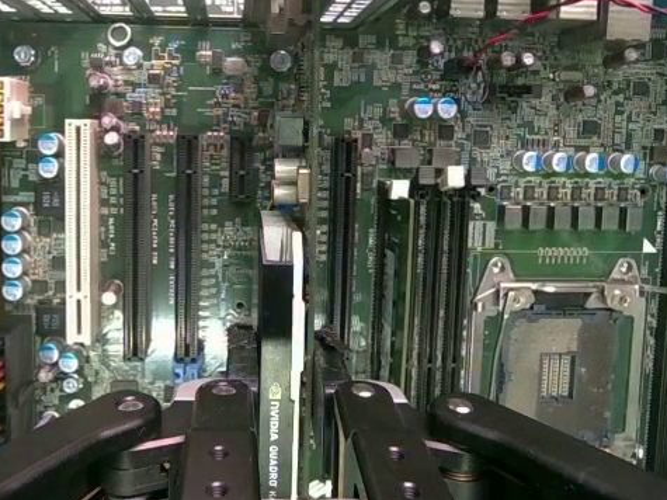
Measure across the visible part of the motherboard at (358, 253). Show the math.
Physical size ~ 27.2 cm
Edges: (3, 264), (664, 244)
Apparent size = sqrt((664 - 3)**2 + (264 - 244)**2) = 661 px
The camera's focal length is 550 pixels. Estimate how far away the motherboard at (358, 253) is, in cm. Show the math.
Distance = focal length * physical size / apparent size = 550 * 27.2 / 661 = 22.6 cm
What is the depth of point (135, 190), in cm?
21.8
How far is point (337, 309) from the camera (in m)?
0.225
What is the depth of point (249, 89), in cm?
22.0
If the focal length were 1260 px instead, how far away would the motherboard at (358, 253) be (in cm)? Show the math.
Distance = focal length * physical size / apparent size = 1260 * 27.2 / 661 = 51.8 cm
